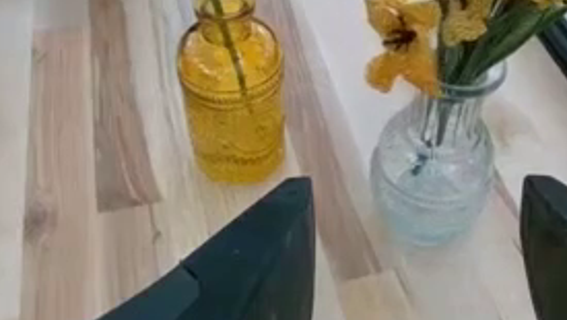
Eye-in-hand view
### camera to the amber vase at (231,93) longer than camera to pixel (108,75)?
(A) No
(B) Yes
A

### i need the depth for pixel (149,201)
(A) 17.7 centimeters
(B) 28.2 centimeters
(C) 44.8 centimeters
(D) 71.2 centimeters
C

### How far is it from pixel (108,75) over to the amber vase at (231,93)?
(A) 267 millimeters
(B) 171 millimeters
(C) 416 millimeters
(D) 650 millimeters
B

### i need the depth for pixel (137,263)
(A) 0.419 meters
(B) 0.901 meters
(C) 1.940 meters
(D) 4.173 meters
A

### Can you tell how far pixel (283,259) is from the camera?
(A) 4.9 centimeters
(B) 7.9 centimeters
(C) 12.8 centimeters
B

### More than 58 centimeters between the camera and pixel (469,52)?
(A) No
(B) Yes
A

